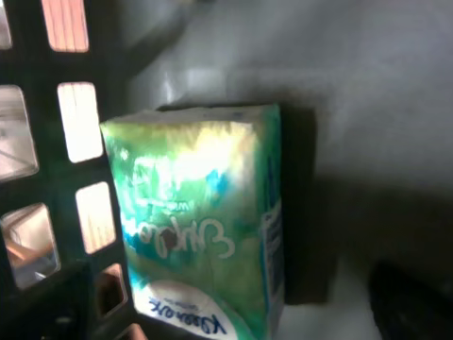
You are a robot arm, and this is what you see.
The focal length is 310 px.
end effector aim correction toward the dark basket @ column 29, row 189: Left by 2.3 in and up by 1.1 in
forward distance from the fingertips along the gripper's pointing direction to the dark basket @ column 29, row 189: 0.3 in
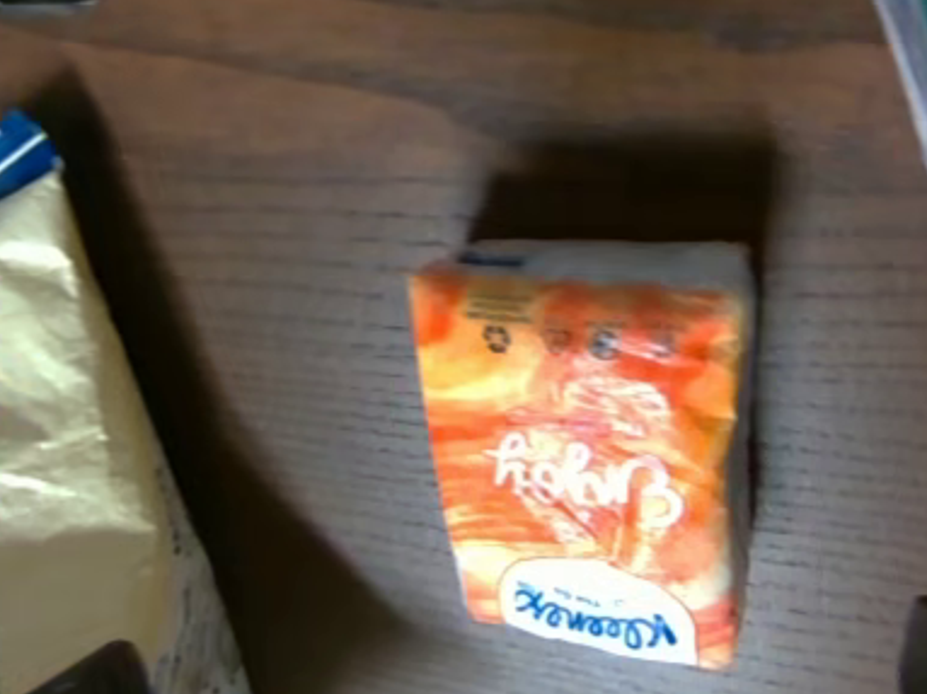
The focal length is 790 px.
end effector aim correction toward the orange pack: Right by 0.5 in and up by 0.5 in
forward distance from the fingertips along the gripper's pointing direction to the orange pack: 1.5 in
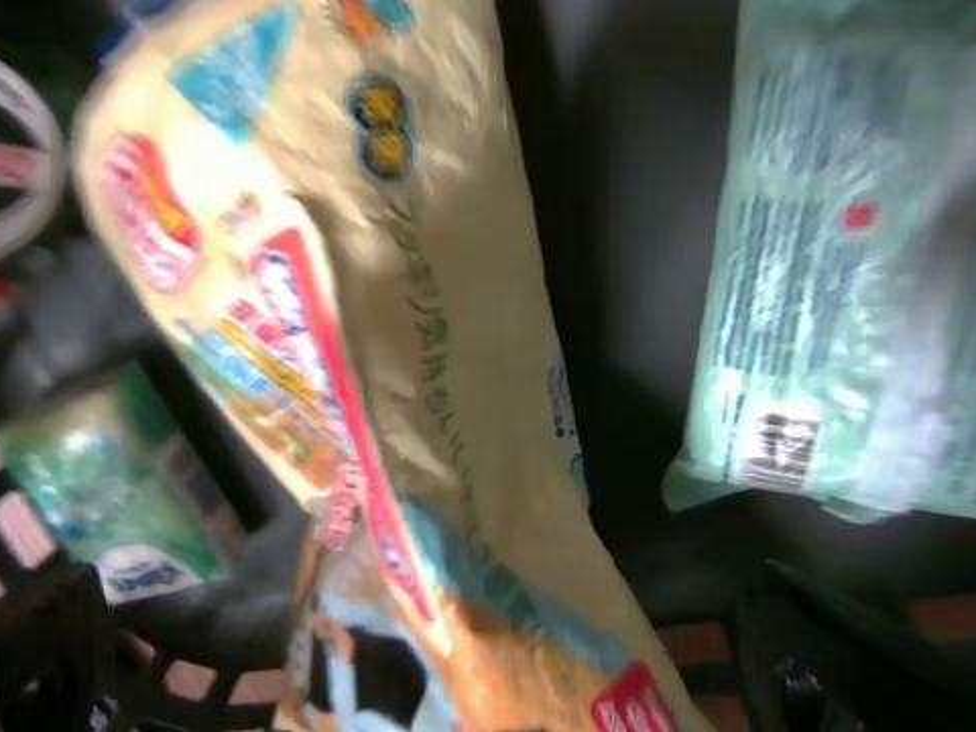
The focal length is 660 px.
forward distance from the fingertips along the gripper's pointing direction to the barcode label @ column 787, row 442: 2.4 in
